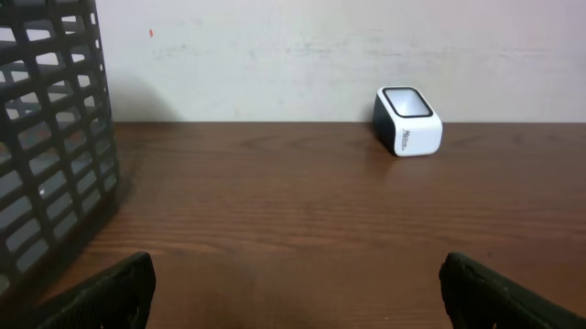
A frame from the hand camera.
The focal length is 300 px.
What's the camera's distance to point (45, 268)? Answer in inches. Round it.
Looks like 11 in.
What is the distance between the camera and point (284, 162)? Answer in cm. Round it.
47 cm.
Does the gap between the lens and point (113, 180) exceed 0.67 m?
No
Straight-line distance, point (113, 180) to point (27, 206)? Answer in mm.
That's roughly 100 mm.
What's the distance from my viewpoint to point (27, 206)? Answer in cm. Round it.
24 cm, roughly.
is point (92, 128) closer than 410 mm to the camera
Yes
